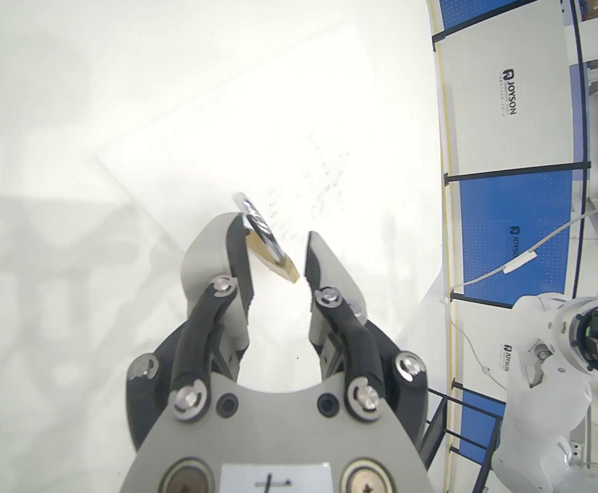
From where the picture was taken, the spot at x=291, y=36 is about 0.20 m away.
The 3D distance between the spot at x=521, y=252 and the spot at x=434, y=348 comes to 1.34 m.
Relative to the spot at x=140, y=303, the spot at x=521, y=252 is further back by 2.26 m.
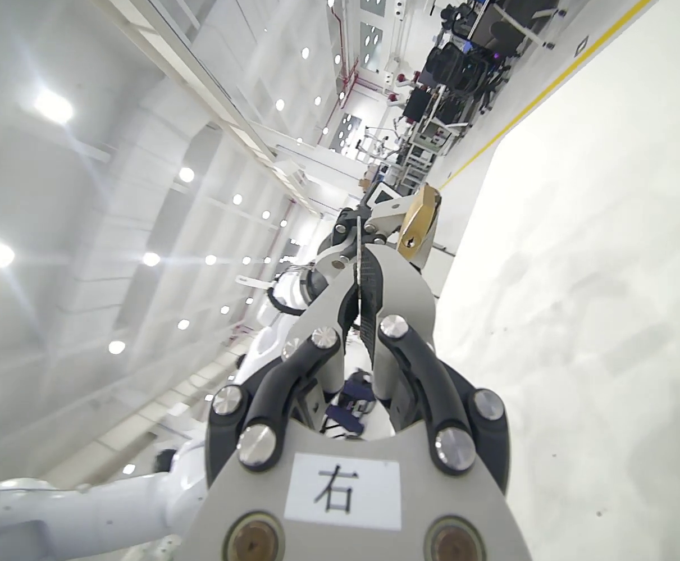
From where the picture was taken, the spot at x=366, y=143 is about 6.10 m away.
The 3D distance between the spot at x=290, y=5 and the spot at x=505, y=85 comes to 3.32 m.
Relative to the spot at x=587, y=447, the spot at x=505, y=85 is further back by 3.05 m.
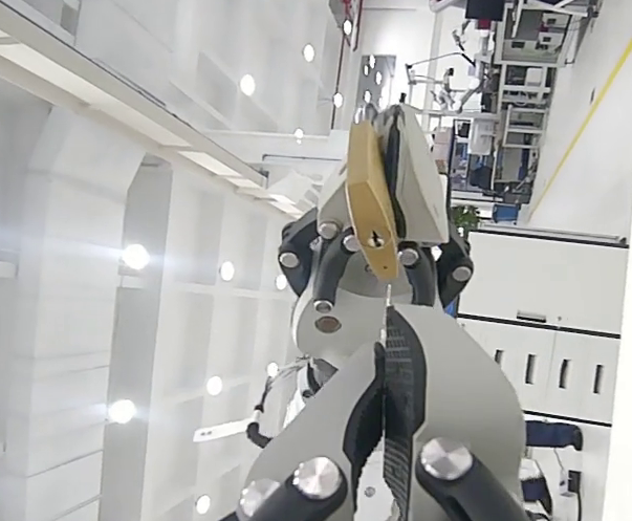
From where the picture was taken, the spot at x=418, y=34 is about 6.25 m away.
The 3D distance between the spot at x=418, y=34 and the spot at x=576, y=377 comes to 5.34 m.
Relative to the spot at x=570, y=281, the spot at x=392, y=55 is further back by 4.34 m.
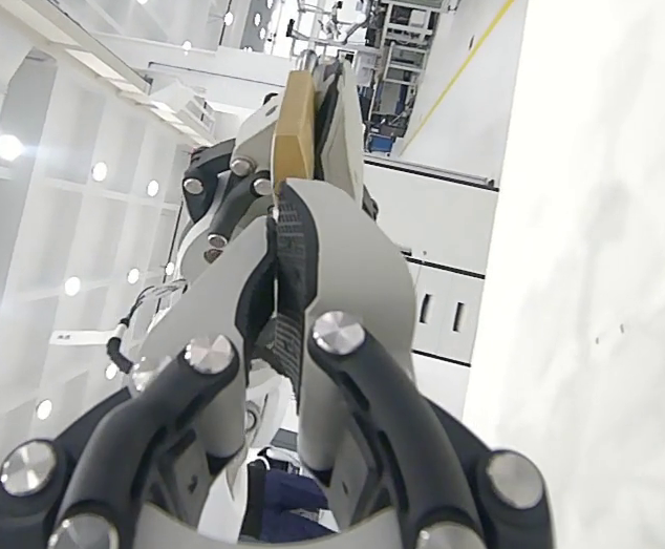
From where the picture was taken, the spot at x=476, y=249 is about 2.24 m away.
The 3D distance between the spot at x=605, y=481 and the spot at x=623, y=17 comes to 0.26 m.
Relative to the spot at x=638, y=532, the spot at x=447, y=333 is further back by 1.95 m.
